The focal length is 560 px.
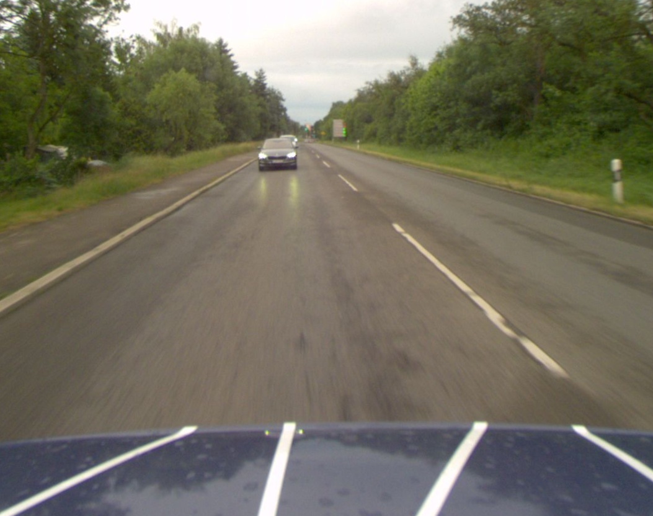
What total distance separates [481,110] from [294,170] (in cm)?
1402

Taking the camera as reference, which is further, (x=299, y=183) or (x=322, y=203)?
(x=299, y=183)

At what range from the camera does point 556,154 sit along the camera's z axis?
932 inches

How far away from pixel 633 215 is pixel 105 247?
31.8 ft

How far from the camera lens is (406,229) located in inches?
390

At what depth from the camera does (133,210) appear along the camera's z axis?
12506mm

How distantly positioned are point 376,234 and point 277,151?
16.9 metres

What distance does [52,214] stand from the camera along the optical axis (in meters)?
11.1

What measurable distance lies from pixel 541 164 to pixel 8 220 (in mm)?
17531

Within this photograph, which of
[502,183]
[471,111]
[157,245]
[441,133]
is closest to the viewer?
[157,245]

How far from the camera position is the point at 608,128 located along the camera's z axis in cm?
2285

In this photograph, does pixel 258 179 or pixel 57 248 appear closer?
pixel 57 248

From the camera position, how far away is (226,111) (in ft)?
181

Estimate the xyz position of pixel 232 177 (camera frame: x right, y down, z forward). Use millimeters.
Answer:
(-3824, -3231, 22060)

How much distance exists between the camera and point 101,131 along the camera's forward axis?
22.2 metres

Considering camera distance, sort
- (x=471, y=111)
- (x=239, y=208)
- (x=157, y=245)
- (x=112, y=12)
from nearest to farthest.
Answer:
1. (x=157, y=245)
2. (x=239, y=208)
3. (x=112, y=12)
4. (x=471, y=111)

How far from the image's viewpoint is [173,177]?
68.5ft

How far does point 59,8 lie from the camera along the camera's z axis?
15.1 meters

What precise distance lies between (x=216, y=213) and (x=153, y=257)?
181 inches

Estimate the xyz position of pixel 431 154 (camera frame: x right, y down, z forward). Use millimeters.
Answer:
(6829, -6884, 37213)

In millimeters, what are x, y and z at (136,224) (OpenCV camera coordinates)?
(-3617, -646, 10532)

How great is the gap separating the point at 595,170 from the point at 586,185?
156 cm

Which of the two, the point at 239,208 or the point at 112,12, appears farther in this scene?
the point at 112,12
